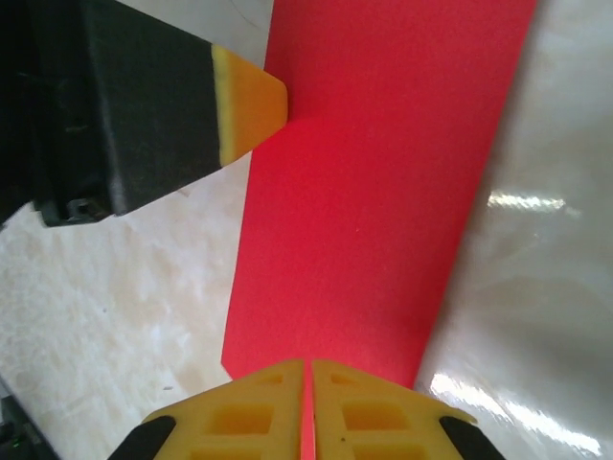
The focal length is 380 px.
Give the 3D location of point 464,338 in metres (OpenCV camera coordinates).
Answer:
(0.046, 0.031, 0.111)

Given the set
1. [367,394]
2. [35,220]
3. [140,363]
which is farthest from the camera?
[35,220]

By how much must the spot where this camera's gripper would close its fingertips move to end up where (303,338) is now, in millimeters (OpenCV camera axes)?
(-2, 6, 56)

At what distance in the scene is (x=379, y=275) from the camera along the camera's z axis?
0.414 ft

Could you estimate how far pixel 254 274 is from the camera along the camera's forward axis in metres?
0.164

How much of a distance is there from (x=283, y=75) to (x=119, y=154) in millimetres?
74

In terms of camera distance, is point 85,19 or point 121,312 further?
point 121,312

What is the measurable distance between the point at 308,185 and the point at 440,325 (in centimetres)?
6.7

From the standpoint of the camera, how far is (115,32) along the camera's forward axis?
0.090 m

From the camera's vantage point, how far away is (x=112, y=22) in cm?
9.0

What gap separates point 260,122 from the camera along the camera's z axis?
12.4 centimetres

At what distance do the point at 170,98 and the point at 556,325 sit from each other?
0.117 m

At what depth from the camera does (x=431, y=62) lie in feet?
0.361

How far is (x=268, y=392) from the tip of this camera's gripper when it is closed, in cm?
2.3

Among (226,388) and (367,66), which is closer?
(226,388)

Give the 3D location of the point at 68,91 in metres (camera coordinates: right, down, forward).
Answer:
(-0.059, -0.035, 0.092)

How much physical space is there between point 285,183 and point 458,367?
8.8cm

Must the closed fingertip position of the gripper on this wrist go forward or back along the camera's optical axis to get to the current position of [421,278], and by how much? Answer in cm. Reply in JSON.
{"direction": "forward", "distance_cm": 2.4}

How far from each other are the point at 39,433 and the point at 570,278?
0.486m

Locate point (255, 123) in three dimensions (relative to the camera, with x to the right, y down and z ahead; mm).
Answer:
(-17, -36, 122)

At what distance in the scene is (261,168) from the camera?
0.156m

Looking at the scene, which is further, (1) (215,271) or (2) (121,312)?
(2) (121,312)

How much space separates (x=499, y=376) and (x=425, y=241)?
1.69 inches

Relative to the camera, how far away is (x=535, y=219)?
97 millimetres

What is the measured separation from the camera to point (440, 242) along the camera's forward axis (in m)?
0.113

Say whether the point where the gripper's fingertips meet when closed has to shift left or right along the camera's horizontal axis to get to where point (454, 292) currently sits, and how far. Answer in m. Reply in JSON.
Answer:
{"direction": "right", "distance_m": 0.043}

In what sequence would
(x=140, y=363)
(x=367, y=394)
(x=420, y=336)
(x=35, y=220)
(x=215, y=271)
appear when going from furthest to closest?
(x=35, y=220) > (x=140, y=363) > (x=215, y=271) > (x=420, y=336) > (x=367, y=394)
